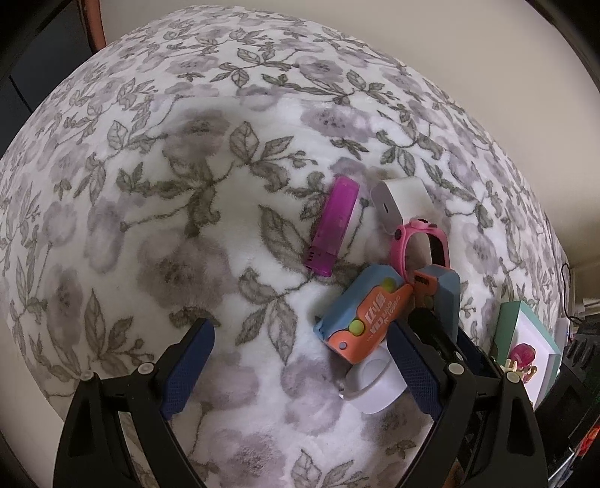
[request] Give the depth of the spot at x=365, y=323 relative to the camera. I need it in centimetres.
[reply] 13.8 centimetres
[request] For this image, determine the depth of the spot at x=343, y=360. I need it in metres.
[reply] 0.149 metres
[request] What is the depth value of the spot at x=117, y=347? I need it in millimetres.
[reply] 119 millimetres
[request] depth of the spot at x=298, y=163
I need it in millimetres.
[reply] 176 millimetres
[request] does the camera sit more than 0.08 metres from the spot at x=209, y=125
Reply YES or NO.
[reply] YES
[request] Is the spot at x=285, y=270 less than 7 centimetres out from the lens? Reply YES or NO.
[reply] NO
